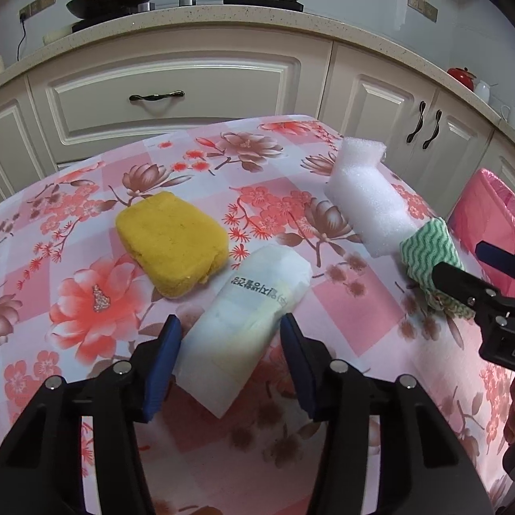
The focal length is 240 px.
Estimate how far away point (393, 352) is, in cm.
12.6
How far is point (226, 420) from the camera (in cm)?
10.6
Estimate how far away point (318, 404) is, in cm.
6.4
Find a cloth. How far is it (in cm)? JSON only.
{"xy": [430, 253], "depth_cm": 13.1}
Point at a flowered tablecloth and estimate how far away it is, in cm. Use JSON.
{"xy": [33, 317], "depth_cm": 13.0}
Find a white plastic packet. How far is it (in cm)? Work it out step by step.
Location: (248, 309)
Edge pixels: (211, 304), (270, 343)
Size in the image = √((270 − 211)² + (343 − 304)²) = 71 px
Physical size ≈ 3.7 cm
Depth = focal length × physical size / size in the image = 240 × 3.7 / 71 = 12.5 cm
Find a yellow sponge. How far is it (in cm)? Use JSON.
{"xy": [170, 241], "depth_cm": 13.3}
